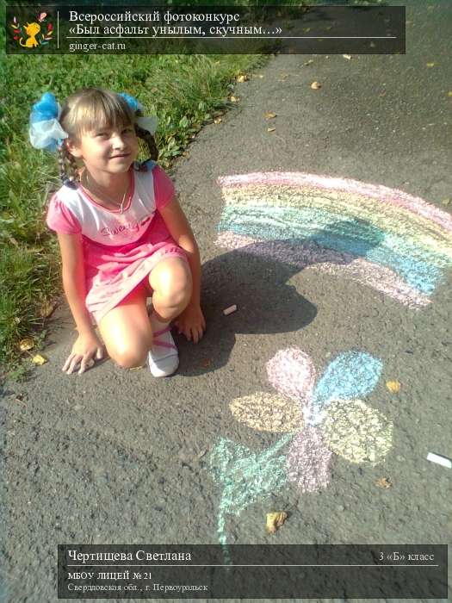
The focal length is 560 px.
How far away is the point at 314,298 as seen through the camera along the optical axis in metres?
2.84

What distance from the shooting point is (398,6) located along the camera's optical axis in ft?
18.3

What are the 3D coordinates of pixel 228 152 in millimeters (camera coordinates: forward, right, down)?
(3979, 18, -1069)

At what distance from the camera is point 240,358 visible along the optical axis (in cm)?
261

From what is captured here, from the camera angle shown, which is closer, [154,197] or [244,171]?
[154,197]

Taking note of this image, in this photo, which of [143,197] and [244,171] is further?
[244,171]

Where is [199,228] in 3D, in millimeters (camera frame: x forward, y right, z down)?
(3359, -161, -440)

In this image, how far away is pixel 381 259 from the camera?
2.99 m

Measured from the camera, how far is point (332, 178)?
11.8 feet

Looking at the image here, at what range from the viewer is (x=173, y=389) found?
8.26ft

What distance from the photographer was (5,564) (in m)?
2.00

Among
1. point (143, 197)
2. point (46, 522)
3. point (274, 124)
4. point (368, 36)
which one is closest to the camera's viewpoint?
point (46, 522)

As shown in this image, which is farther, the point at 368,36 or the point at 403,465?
the point at 368,36

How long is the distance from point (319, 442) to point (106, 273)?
122 cm

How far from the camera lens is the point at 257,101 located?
4465 millimetres

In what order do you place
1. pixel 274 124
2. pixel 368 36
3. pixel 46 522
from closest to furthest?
pixel 46 522, pixel 274 124, pixel 368 36

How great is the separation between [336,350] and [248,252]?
0.86 meters

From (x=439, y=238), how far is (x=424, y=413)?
1.18 meters

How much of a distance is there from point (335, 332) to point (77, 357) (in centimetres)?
124

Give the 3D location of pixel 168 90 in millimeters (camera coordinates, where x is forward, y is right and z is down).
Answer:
(4430, -460, -1684)

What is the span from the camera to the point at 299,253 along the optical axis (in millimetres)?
3102

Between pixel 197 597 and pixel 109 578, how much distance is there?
12.7 inches

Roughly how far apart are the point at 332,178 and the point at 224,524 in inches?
92.1
